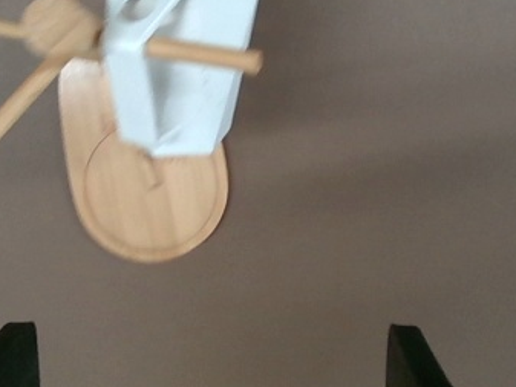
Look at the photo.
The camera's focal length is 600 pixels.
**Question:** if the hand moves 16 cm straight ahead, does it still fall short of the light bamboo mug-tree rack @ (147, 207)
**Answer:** yes

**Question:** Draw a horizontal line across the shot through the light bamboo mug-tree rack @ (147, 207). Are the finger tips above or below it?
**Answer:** below

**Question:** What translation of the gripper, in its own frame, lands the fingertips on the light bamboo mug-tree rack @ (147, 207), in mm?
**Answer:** left: 82 mm / down: 33 mm / forward: 366 mm

